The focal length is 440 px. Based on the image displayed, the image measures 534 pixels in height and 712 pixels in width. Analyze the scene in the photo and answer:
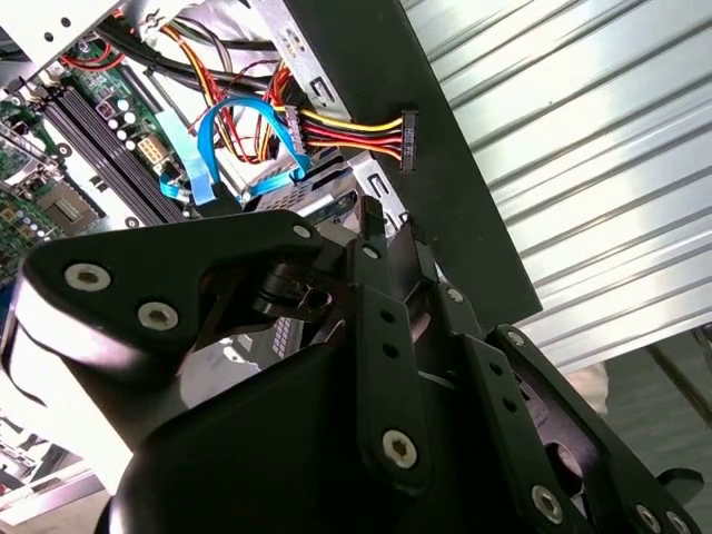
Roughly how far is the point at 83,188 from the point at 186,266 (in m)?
0.353

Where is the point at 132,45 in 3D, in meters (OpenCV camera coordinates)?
(-0.133, -0.132, 0.262)

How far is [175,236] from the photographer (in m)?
0.086

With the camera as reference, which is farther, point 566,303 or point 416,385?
point 566,303

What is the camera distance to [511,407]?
8.7cm

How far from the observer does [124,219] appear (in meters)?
0.382

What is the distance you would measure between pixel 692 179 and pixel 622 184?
0.195 feet

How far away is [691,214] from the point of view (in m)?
0.394

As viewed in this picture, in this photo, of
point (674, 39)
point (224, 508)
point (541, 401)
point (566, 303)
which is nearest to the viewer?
point (224, 508)

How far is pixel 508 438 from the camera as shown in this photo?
7.6cm

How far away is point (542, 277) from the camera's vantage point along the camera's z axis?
432 millimetres

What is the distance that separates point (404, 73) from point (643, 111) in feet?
0.915

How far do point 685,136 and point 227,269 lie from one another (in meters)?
0.414

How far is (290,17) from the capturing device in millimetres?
164

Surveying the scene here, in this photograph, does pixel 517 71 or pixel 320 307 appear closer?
pixel 320 307

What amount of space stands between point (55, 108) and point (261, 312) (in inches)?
12.53

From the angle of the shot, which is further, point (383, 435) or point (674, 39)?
point (674, 39)

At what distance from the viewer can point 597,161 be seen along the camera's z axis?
37.0 centimetres

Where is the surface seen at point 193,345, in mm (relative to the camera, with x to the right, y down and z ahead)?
(-26, 13, 70)

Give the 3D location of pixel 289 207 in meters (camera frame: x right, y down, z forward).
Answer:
(-0.037, -0.033, 0.252)

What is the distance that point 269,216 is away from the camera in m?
0.108

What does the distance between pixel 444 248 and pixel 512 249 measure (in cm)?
3.3

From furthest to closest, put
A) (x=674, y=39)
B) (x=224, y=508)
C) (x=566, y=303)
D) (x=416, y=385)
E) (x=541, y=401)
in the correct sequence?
1. (x=566, y=303)
2. (x=674, y=39)
3. (x=541, y=401)
4. (x=416, y=385)
5. (x=224, y=508)
